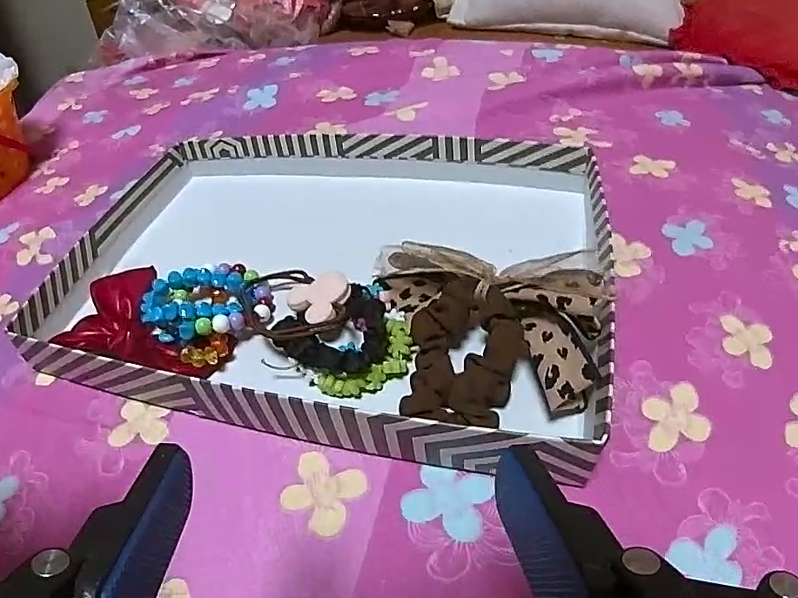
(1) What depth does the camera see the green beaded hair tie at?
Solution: 25.6 centimetres
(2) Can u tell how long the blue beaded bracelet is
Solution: 7.8 centimetres
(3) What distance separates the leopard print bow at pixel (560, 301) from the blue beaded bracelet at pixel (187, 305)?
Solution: 19.2 centimetres
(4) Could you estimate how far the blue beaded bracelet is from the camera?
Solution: 28.9 centimetres
